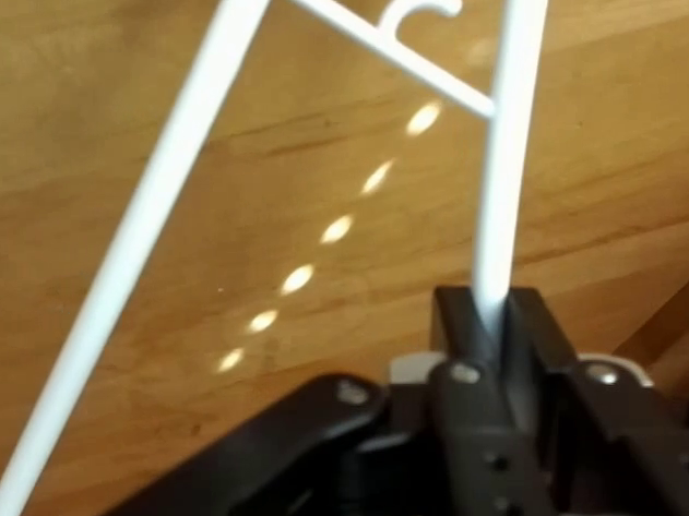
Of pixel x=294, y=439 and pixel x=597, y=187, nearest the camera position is pixel x=294, y=439.
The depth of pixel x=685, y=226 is 324 millimetres.
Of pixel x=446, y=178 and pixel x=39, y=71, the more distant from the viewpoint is pixel x=446, y=178.
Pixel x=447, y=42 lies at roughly 213 millimetres from the camera.
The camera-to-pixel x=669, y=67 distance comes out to 243 millimetres.
